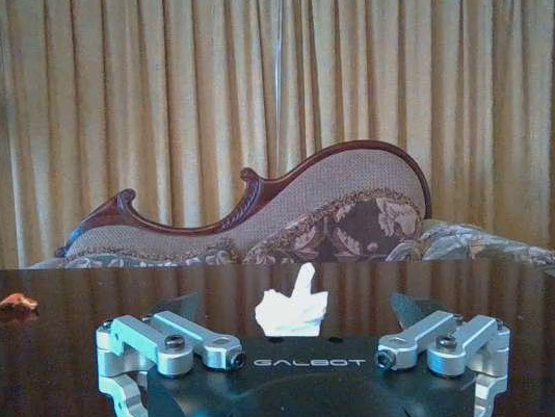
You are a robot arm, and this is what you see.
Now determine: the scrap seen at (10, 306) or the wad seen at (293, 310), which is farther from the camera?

The scrap is more distant.

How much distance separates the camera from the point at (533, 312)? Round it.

About 0.4 meters from the camera.

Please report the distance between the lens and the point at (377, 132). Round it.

About 2.4 meters from the camera.

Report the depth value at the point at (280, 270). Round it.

About 0.6 meters from the camera.

